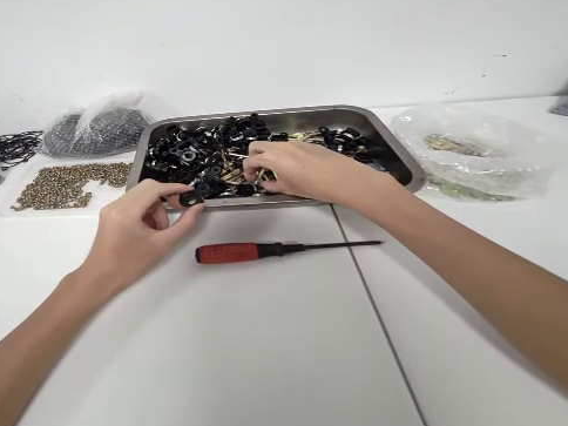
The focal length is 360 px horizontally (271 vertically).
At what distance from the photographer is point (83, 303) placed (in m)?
0.28

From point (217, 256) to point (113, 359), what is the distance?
0.13 m

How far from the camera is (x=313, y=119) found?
0.55 meters

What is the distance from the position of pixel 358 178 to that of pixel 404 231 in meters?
0.06

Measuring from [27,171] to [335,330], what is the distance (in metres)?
0.44

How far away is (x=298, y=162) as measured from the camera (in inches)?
13.70

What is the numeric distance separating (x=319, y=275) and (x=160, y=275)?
0.14 metres

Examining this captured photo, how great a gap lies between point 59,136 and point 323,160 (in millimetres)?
349

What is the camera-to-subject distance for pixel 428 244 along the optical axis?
327 mm

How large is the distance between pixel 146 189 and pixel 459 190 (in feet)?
1.11

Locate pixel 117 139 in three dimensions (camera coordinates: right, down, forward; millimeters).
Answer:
(-221, -125, 447)

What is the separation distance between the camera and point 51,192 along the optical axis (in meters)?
0.43

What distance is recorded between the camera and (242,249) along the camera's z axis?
363mm

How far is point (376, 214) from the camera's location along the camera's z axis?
337 mm

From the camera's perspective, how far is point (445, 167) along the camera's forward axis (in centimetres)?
41.2

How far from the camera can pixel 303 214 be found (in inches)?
16.65

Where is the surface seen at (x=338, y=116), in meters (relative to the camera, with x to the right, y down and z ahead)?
(0.077, -0.176, 0.508)

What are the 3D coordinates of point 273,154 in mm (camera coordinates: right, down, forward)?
(-9, -73, 351)
